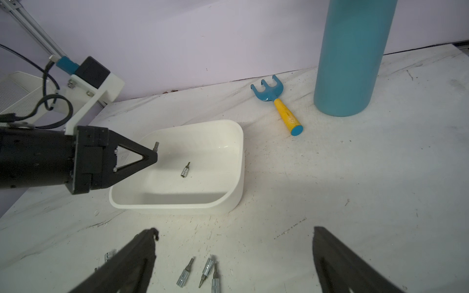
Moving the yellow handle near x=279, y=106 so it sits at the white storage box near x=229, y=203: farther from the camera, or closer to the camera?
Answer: Closer.
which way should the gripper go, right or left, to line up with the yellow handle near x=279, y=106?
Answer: Right.
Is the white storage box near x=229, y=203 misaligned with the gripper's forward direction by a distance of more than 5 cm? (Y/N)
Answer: Y.
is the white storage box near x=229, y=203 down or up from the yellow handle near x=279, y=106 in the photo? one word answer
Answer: Down.
